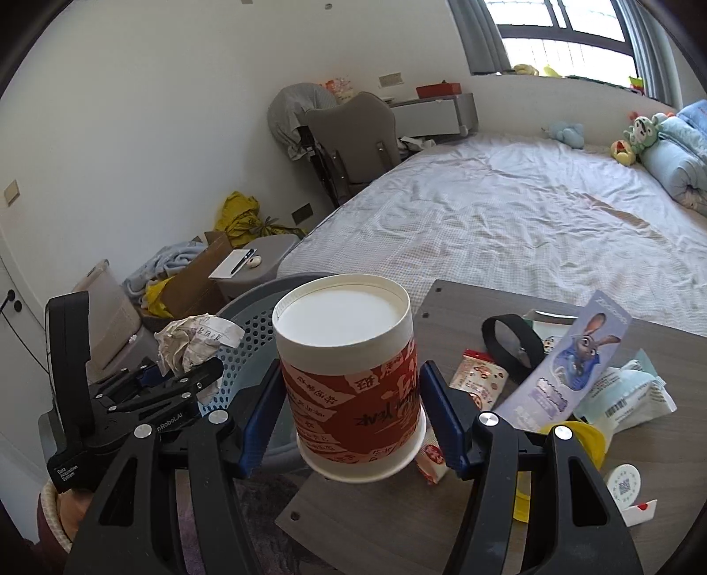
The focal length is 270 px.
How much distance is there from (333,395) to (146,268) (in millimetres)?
1221

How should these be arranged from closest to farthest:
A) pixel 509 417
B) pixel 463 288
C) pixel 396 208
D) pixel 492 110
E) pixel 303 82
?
pixel 509 417
pixel 463 288
pixel 396 208
pixel 492 110
pixel 303 82

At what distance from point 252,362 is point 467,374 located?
12.77 inches

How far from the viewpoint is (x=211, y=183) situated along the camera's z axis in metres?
1.19

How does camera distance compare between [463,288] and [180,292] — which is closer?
[463,288]

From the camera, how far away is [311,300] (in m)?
0.11

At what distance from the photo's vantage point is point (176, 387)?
15.2 cm

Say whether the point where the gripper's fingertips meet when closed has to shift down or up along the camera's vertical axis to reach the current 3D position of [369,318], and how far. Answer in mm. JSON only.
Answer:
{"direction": "up", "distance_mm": 29}

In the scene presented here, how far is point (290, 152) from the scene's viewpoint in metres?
1.38

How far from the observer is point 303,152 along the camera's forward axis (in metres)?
1.38

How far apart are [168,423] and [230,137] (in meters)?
1.54

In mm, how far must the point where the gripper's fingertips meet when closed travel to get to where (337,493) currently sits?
125

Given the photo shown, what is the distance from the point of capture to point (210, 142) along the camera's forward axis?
111.6 cm

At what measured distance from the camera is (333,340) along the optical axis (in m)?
0.08

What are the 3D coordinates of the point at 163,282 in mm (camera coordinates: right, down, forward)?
(-715, -51, 838)

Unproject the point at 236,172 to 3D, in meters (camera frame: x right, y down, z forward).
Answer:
(-0.646, -0.681, 1.283)

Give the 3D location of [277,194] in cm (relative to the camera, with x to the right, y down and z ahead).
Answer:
(-46.4, -61.9, 152.6)

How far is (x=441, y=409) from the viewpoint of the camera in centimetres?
8.4

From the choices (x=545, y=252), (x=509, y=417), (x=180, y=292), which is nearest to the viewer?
(x=509, y=417)

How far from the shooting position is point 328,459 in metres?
0.10

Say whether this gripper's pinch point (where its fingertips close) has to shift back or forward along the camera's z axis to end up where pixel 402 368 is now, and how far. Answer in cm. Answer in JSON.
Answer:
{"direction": "back", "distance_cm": 3.7}

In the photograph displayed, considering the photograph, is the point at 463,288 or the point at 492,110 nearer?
the point at 463,288

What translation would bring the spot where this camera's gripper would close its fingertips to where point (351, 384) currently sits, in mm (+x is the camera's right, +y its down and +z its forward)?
(-2, -8, -44)

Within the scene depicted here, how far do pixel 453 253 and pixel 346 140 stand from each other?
3.316 feet

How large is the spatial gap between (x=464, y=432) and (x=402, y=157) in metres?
1.48

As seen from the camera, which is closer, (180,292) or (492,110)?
(180,292)

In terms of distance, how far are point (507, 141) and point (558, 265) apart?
1.08m
